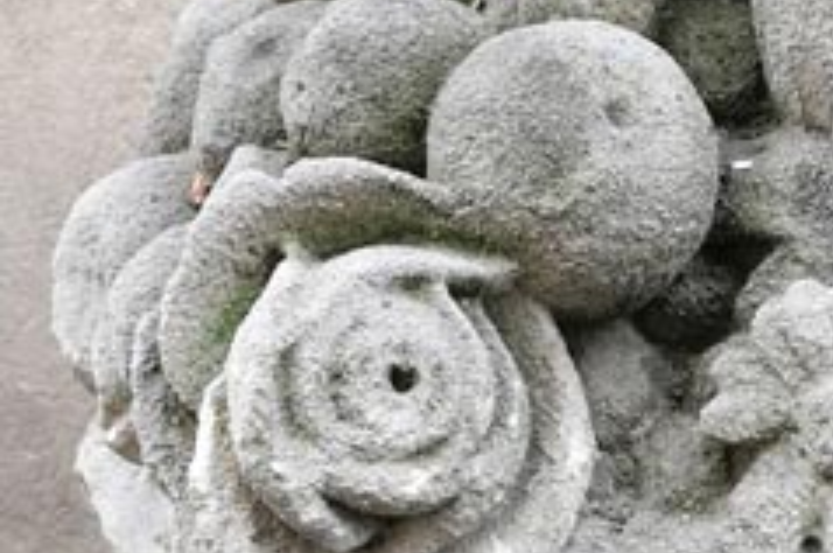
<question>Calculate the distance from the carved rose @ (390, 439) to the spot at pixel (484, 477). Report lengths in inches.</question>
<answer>1.3</answer>
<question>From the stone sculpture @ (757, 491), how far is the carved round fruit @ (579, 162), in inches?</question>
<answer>4.5</answer>
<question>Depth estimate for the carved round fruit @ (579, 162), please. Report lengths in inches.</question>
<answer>42.3</answer>
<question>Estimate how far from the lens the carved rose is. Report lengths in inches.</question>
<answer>40.7</answer>
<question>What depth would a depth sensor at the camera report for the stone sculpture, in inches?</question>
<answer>42.7</answer>
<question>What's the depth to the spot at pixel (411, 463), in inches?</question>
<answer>40.9</answer>
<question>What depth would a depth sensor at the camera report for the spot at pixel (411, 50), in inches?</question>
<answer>44.8</answer>
